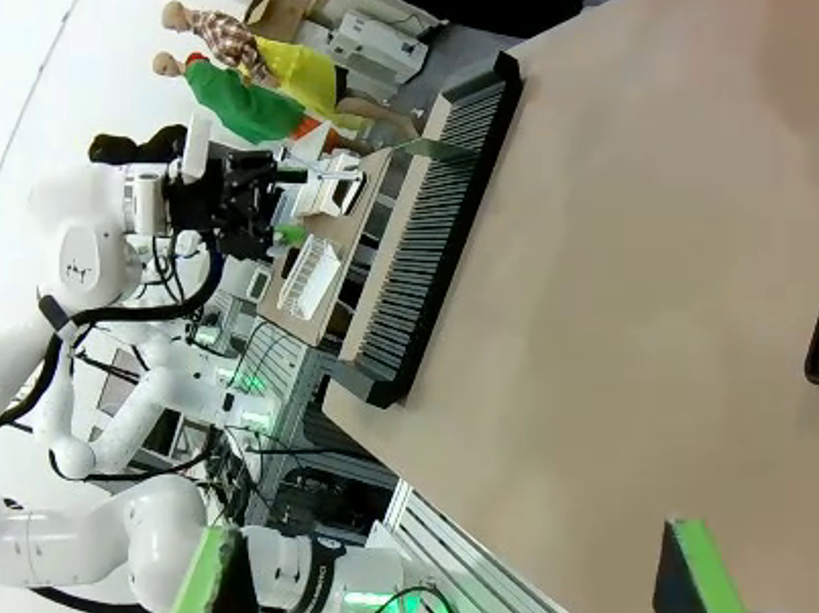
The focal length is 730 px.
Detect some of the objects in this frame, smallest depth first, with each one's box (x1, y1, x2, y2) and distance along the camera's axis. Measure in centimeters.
- mannequin: [163, 0, 420, 138], 392.8 cm
- mannequin: [153, 51, 373, 155], 449.8 cm

